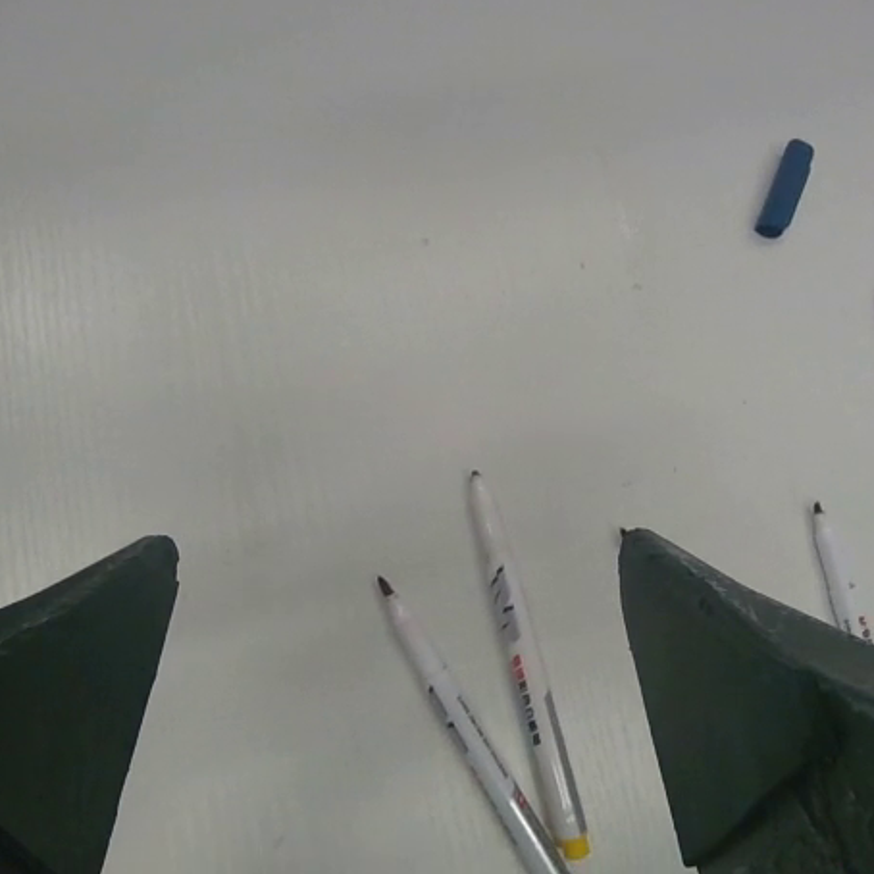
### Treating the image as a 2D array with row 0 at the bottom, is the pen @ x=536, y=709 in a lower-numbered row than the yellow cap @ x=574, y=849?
no

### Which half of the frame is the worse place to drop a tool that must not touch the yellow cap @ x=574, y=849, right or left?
right

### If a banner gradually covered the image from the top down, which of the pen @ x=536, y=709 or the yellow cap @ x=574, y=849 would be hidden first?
the pen

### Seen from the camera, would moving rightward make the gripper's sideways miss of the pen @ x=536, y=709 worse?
no

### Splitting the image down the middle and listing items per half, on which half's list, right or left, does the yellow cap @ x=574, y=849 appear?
right

